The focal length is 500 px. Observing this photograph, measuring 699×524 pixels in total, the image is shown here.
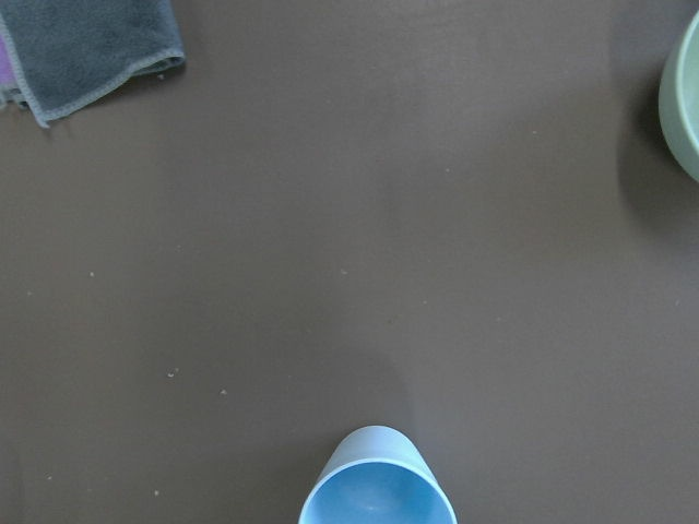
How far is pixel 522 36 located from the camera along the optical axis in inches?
12.50

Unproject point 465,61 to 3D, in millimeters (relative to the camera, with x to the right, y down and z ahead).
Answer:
(73, -126, 319)

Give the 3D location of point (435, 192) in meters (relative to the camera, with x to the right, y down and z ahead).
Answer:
(0.053, -0.043, 0.320)

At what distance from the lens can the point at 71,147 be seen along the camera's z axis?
33.1 centimetres

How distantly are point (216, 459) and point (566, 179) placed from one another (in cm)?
28.5

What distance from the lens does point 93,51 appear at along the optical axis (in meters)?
0.32

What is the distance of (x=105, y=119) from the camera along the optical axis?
330mm

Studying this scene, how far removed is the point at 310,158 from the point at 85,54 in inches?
6.21

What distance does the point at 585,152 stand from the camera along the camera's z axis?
31.6cm

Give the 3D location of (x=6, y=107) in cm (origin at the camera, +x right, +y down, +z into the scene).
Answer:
(-22.8, -10.1, 33.3)

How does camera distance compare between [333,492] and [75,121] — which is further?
[75,121]

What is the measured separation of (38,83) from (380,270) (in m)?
0.25

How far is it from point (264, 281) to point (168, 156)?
0.336 ft

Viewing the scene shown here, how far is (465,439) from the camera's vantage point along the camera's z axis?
0.32 meters

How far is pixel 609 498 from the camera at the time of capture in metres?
0.31

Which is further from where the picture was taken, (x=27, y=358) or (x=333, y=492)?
(x=27, y=358)

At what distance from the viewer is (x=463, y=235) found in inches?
12.56

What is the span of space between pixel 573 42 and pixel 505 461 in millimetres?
267

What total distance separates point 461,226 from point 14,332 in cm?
30.0

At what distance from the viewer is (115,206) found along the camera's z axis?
329mm
